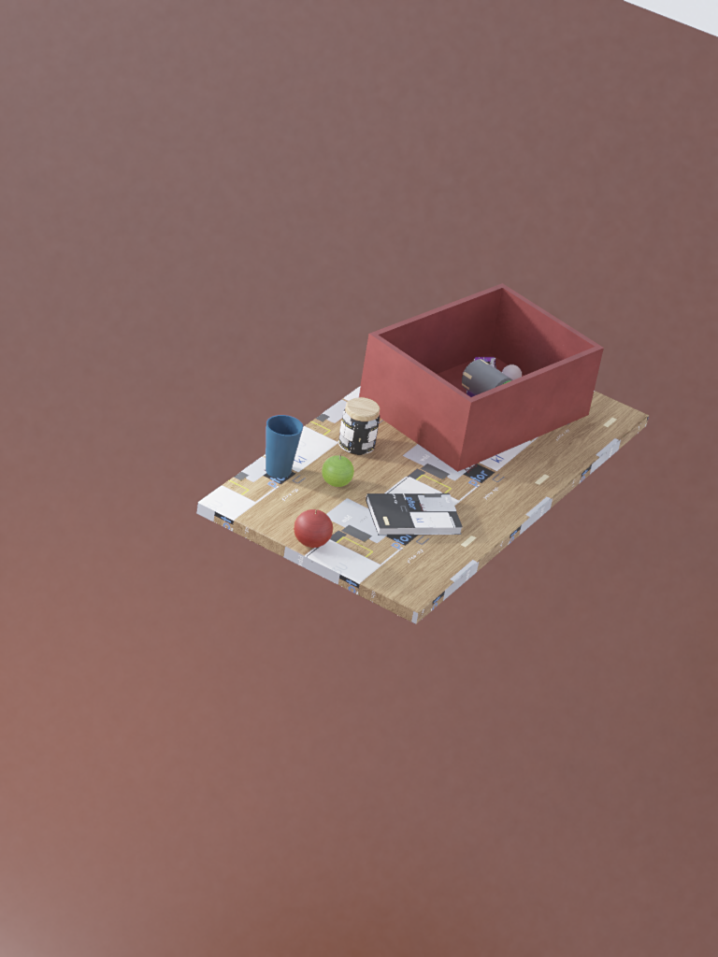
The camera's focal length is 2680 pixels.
Question: What's the camera's distance to the spot at pixel <503, 451>?
a) 1450 cm
b) 897 cm
c) 344 cm
d) 555 cm
Answer: d

Question: What is the distance between the camera and the spot at pixel <347, 601>?
a) 1291 cm
b) 328 cm
c) 651 cm
d) 165 cm
Answer: c

Question: Please compute the straight-line distance between the spot at pixel <487, 360> and the cup at <281, 445>.
a) 63 cm
b) 38 cm
Answer: a

Question: Which one is closer up, the spot at pixel <563, 608> or the jar at <359, 426>?
a) the spot at pixel <563, 608>
b) the jar at <359, 426>
Answer: b

Question: From the camera's point of view, which is nearer: the spot at pixel <341, 380> or the cup at <281, 445>?
a) the spot at pixel <341, 380>
b) the cup at <281, 445>
Answer: b

Question: which one closer to camera, the spot at pixel <478, 282> or the book at <413, 514>?
a) the book at <413, 514>
b) the spot at pixel <478, 282>
Answer: a

Question: How far is the spot at pixel <443, 354> from where the picture was taken?
a) 1125 cm
b) 574 cm
Answer: b

Question: What's the distance to the spot at pixel <487, 360> from the camera position?
a) 103 cm
b) 573 cm
c) 323 cm
d) 183 cm
Answer: b

